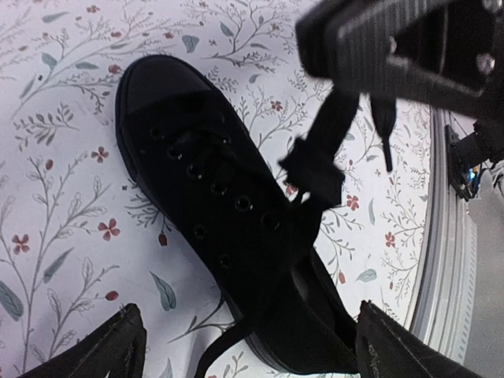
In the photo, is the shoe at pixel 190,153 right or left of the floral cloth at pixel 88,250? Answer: Right
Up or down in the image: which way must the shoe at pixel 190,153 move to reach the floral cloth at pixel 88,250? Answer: Down
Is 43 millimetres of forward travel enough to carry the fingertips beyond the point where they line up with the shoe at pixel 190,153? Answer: No
